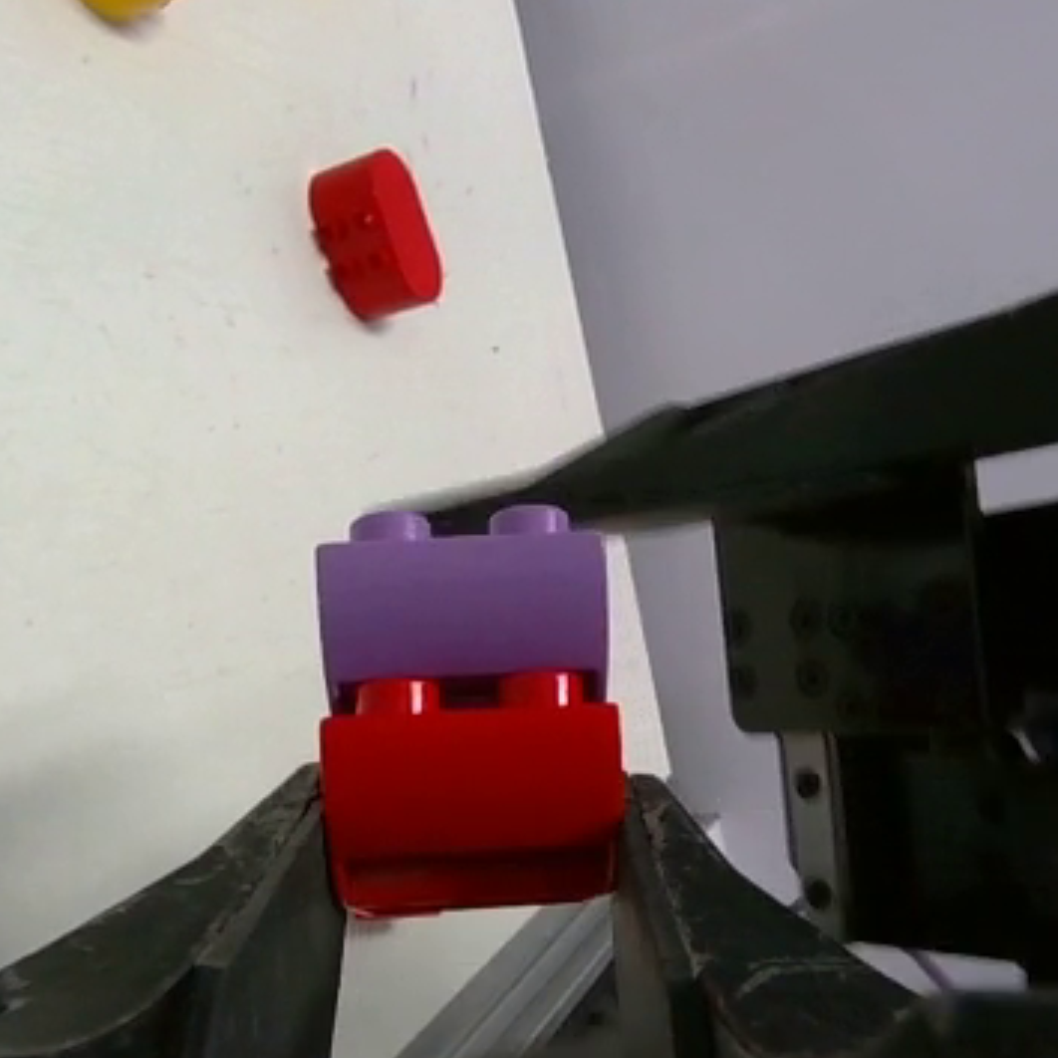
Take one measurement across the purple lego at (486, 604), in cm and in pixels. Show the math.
True span ≈ 3.1 cm
Edges: (321, 613), (605, 599)
Apparent span = √((605 - 321)² + (613 - 599)²) = 284 px
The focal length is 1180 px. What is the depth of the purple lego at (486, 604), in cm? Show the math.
Depth = focal length × true span / apparent span = 1180 × 3.1 / 284 = 12.9 cm
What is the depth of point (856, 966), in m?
0.085
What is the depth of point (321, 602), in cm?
13.0
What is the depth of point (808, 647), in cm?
20.0
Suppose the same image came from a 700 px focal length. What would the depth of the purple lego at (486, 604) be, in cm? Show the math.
Depth = focal length × true span / apparent span = 700 × 3.1 / 284 = 7.6 cm
